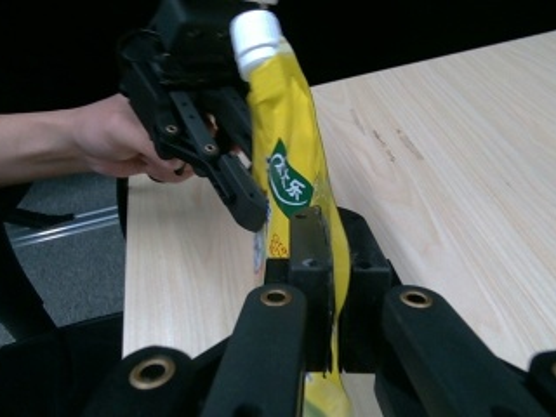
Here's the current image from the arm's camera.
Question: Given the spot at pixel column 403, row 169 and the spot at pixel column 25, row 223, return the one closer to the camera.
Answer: The spot at pixel column 403, row 169 is in front.

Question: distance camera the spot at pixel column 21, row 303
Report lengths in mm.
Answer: 484 millimeters.

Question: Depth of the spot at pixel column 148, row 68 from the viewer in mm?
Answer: 226 millimeters from the camera.

